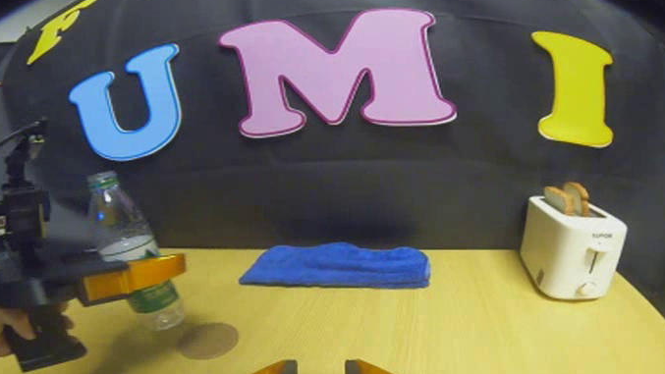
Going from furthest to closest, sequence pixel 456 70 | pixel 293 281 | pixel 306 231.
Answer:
1. pixel 306 231
2. pixel 293 281
3. pixel 456 70

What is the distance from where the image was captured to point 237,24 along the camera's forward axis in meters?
0.52

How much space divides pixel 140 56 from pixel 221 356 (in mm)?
700

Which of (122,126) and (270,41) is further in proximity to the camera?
(122,126)

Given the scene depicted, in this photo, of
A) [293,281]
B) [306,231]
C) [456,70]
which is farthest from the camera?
[306,231]

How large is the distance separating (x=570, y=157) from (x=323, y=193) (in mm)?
537

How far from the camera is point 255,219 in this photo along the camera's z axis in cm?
70.5

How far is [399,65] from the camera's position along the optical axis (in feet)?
1.71

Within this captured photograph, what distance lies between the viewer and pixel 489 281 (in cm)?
52.6

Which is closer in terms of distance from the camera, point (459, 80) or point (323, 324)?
point (323, 324)

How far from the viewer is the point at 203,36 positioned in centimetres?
53.6

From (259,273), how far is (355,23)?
59.3cm

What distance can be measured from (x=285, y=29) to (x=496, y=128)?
43.6 cm

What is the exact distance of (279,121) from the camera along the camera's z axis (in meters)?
0.59

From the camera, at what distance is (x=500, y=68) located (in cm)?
48.9

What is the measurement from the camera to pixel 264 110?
588mm

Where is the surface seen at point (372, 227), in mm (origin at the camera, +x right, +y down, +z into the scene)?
(88, 97, 672)

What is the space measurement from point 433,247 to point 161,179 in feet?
2.17

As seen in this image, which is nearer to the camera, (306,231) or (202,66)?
(202,66)

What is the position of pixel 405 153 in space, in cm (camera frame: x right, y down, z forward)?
(13.8, -7.6, 59.2)

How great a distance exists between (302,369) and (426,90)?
0.55m

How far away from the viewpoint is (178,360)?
1.189ft

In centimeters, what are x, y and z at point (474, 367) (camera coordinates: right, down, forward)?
(19.0, 25.0, 31.1)
